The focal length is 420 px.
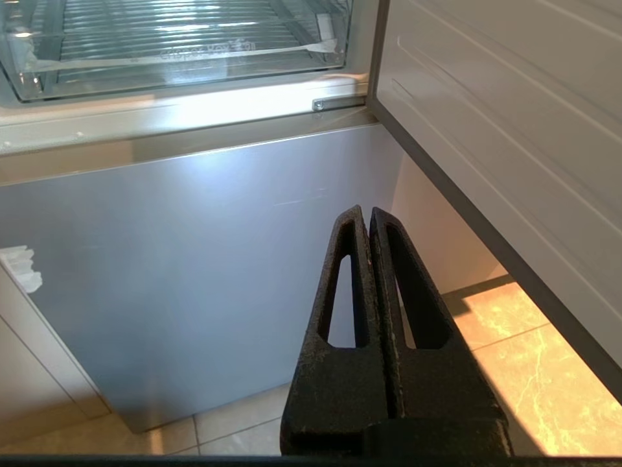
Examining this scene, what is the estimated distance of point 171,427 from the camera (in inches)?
41.79

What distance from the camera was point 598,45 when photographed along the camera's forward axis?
0.278m

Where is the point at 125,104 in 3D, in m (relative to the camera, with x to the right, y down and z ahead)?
(-0.246, -0.171, 0.569)

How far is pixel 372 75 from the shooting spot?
0.604 metres

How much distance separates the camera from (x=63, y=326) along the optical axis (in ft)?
2.309

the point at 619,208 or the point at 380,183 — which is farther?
the point at 380,183

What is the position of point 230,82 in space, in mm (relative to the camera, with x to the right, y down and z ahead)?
(-115, -219, 612)

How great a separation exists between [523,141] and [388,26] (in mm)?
267

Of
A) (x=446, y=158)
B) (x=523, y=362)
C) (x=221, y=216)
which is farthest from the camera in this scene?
(x=523, y=362)

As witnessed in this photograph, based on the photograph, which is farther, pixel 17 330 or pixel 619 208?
pixel 17 330

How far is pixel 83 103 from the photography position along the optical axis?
1.827 ft

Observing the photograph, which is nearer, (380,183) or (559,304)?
(559,304)

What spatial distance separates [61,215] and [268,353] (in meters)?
0.568

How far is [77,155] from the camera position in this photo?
557 mm

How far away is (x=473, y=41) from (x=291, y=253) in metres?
0.480

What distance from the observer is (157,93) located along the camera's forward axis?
58.4 cm

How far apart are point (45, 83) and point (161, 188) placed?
18.7cm

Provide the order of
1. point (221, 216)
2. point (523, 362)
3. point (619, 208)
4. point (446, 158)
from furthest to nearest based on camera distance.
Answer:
point (523, 362) > point (221, 216) > point (446, 158) > point (619, 208)

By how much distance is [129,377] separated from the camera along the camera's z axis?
86.3cm

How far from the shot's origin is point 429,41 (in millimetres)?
457

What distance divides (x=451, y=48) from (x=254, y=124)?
307mm

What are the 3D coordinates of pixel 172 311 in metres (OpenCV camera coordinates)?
(-0.250, 0.141, 0.769)
